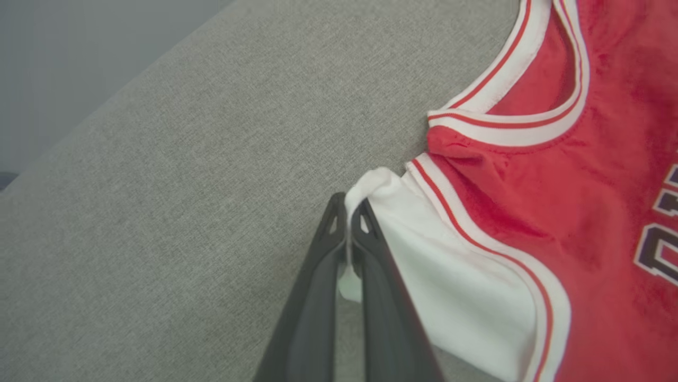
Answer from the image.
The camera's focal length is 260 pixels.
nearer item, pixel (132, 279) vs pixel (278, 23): Pixel (132, 279).
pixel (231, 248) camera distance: 16.3 cm.
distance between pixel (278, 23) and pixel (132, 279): 21.4 cm.
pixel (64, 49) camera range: 31.2 cm.
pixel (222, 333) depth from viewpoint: 15.4 cm.
